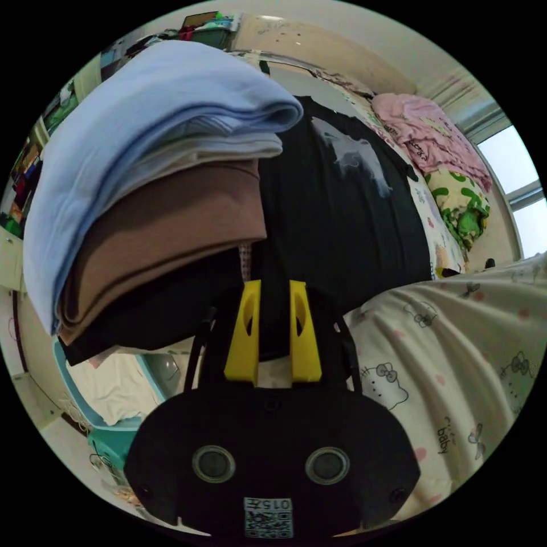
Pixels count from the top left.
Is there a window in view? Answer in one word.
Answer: Yes
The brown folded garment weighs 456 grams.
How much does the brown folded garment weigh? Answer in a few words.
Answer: 456 grams
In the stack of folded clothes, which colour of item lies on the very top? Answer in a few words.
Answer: The light blue one
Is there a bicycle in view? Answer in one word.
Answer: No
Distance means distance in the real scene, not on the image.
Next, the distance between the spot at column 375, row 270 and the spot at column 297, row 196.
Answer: 234 mm
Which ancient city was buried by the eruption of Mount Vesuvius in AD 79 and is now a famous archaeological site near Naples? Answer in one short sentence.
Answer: The city was Pompeii.
